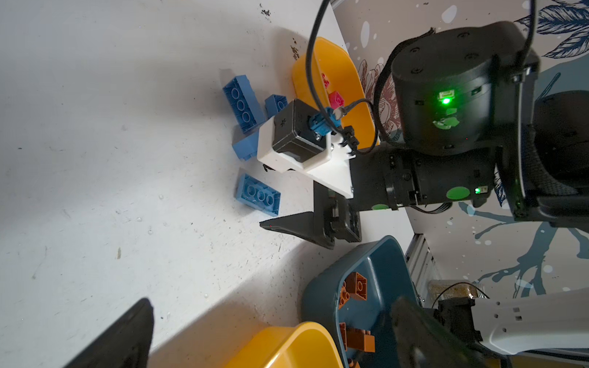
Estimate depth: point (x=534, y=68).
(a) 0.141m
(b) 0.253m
(a)
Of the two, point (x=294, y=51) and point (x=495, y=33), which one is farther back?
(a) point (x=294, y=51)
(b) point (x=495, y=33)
(a)
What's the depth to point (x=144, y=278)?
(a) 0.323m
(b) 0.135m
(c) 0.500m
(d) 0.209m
(d)
